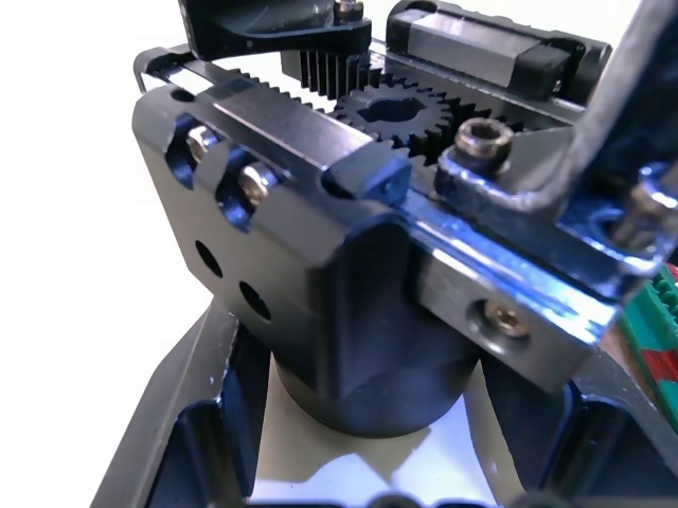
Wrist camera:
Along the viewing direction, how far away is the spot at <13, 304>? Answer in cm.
about 10.5cm
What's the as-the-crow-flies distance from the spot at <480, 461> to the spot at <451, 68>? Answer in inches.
about 3.0in
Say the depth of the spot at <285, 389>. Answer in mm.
about 90mm
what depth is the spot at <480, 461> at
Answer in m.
about 0.084m
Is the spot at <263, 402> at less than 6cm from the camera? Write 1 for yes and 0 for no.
0
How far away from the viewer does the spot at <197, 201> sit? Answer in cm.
about 5.3cm
